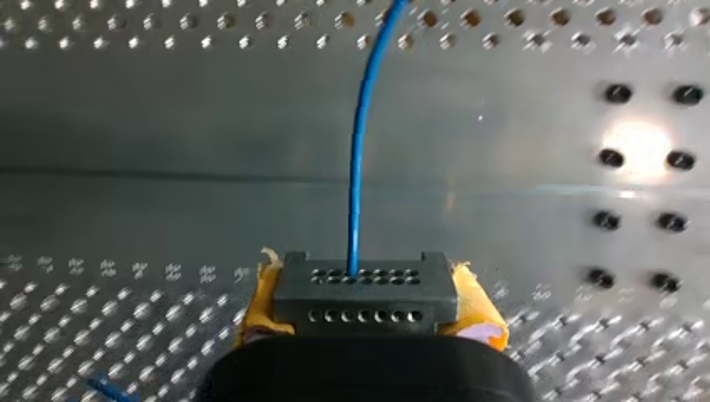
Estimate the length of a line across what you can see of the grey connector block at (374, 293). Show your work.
Actual span ≈ 3.9 cm
Opposite edges: (275, 293), (456, 293)
Span in the image = 456 - 275 = 181 px
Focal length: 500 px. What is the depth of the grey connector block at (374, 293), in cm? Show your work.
Distance from the camera = focal length * actual span / span in the image = 500 * 3.9 / 181 = 10.8 cm
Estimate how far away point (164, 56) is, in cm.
26.1
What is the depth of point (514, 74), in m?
0.239
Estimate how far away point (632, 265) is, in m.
0.248
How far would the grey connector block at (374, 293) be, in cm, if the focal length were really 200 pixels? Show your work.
Distance from the camera = focal length * actual span / span in the image = 200 * 3.9 / 181 = 4.3 cm
